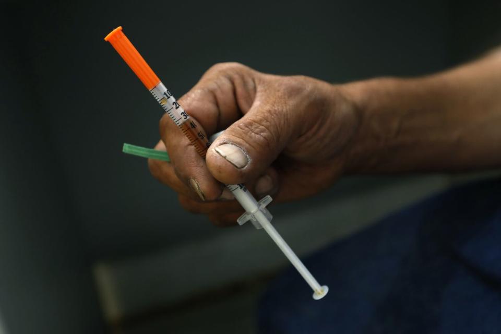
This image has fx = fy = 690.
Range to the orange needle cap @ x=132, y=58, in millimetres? approximately 297 millimetres
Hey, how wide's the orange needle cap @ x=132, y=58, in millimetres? approximately 7 millimetres
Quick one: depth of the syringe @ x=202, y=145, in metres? approximately 0.341 metres
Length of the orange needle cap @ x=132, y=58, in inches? approximately 1.2 inches
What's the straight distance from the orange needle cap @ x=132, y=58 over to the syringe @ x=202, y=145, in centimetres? approximately 6.3 centimetres
